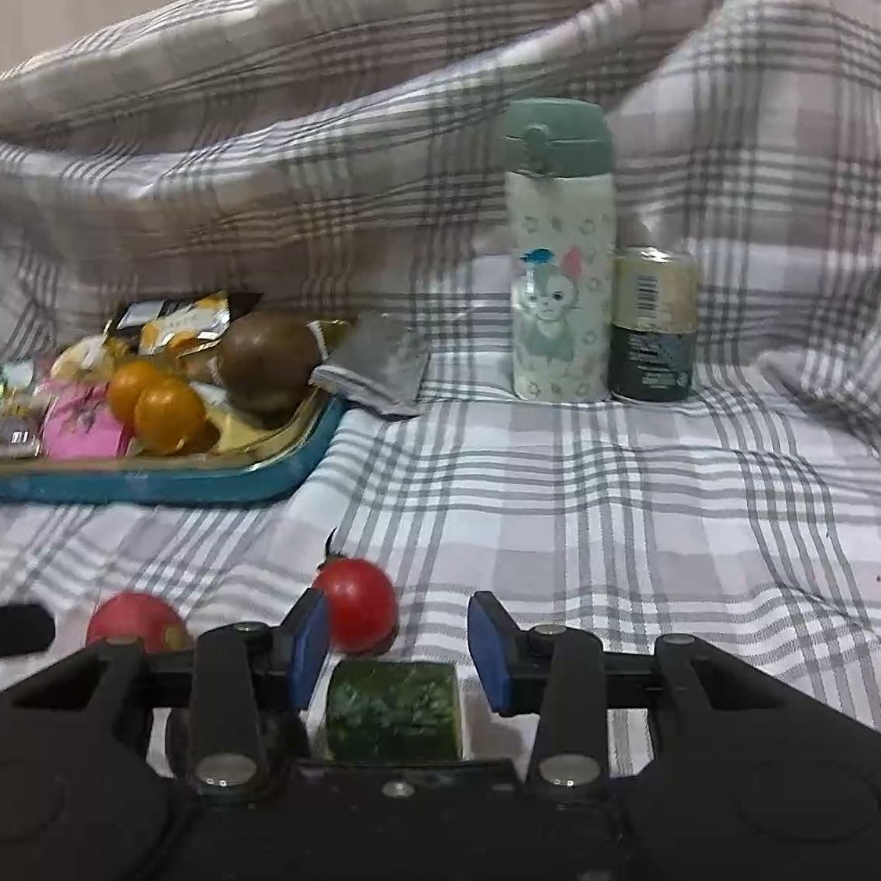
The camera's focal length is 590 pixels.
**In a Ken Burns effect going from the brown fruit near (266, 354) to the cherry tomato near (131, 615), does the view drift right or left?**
left

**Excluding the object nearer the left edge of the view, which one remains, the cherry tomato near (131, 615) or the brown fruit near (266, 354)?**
the brown fruit

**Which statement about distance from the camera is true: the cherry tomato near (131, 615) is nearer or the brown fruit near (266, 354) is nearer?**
the cherry tomato is nearer

